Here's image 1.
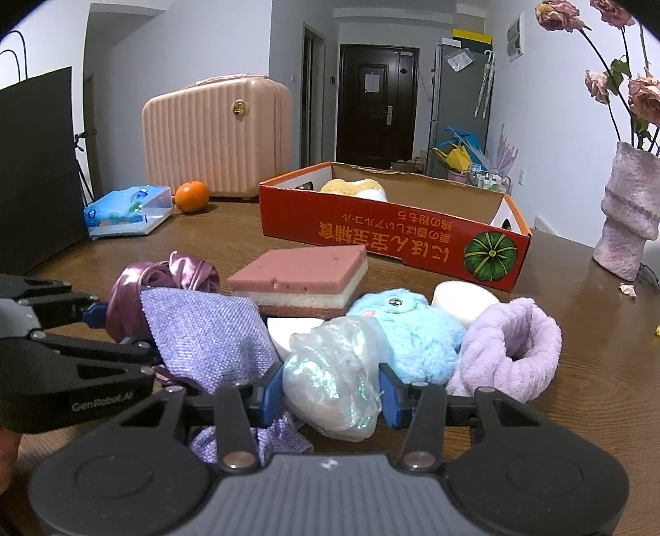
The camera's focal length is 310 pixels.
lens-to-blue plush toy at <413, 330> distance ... 0.194 meters.
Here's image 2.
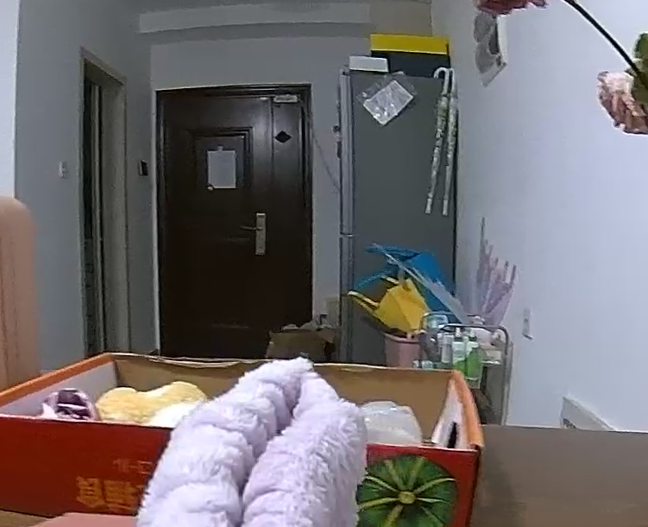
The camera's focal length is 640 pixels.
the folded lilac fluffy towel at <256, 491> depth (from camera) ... 0.127 meters.
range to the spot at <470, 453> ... 0.326 meters.
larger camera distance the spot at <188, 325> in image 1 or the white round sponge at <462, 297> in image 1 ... The white round sponge at <462, 297> in image 1.
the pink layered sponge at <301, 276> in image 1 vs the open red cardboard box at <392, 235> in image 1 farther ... The open red cardboard box.
